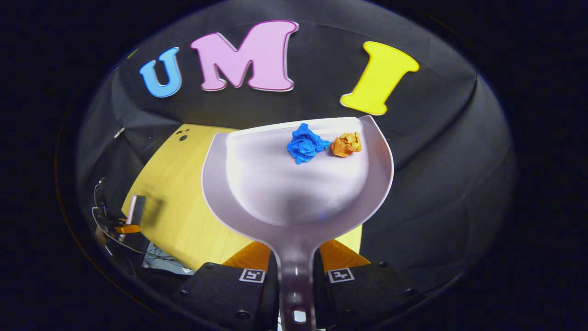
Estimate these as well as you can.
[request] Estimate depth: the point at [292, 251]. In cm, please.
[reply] 10.4 centimetres
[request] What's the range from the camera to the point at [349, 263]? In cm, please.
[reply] 7.8 centimetres
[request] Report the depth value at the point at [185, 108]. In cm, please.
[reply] 51.6 centimetres
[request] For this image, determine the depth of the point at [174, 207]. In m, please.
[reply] 0.344 metres
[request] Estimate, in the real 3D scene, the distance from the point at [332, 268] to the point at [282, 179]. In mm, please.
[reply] 119 millimetres
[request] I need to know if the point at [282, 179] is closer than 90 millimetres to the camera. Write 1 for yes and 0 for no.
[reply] 0
